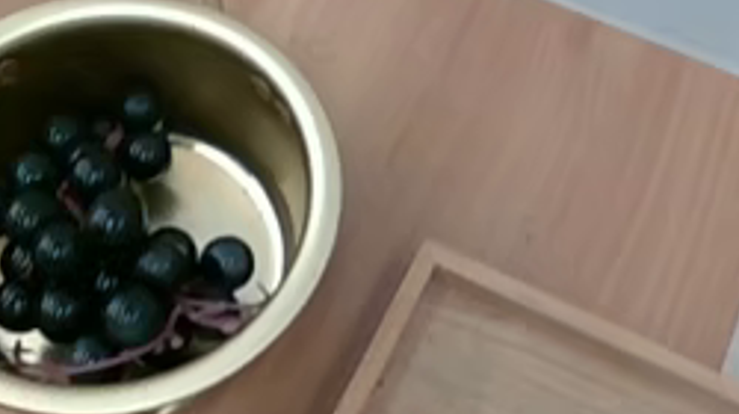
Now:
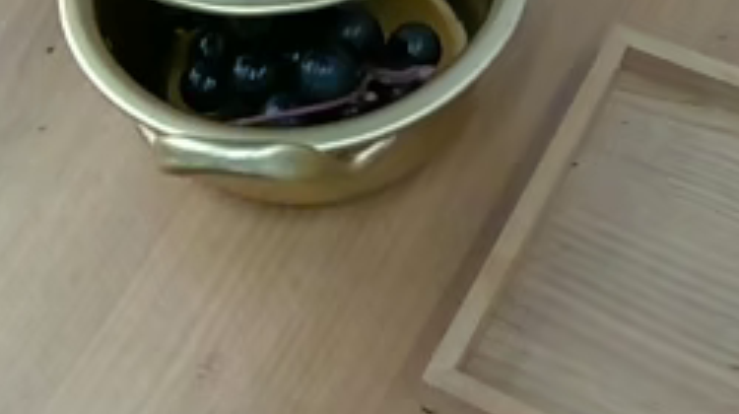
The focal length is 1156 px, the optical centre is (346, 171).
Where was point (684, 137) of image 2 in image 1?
[487, 355]
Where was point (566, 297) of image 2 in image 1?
out of view
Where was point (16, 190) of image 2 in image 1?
out of view
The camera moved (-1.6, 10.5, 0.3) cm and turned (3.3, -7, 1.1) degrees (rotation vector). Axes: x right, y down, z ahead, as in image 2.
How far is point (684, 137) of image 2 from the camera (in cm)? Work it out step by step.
Match in image 1: (487, 355)
Lens distortion: small
Corrected for the turn = (487, 355) rotated by (-3.3, 7, -1.1) degrees = (640, 425)
Parallax in y = 425 − 137 = 288 px
Pixels from centre = 425 − 171 = 254 px
Depth = (focal length × move down − pixels from centre × move ahead) / parallax = (1156 × 10.5 − 254 × 0.3) / 288 = (12138 − 76.2) / 288 = 12061.8 / 288 = 41.9 cm
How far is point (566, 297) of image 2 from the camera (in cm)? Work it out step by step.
Match in image 1: out of view, so can't triangulate
Estimated depth ≈ 39.1 cm
